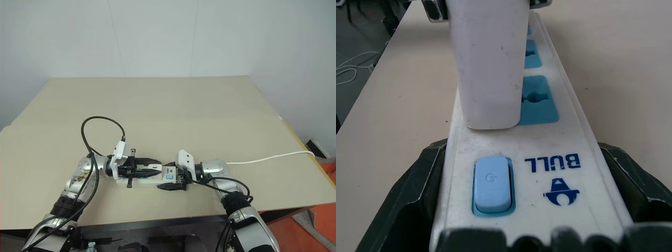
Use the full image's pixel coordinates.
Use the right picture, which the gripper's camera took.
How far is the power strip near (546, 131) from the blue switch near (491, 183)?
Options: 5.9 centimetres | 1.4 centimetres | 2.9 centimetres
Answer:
2.9 centimetres
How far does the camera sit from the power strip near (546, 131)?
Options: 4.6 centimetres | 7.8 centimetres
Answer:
7.8 centimetres
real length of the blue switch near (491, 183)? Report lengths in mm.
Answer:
18 millimetres
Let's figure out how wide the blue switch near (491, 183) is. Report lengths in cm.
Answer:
1.1 centimetres
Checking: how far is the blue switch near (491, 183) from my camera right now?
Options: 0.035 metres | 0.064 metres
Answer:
0.064 metres
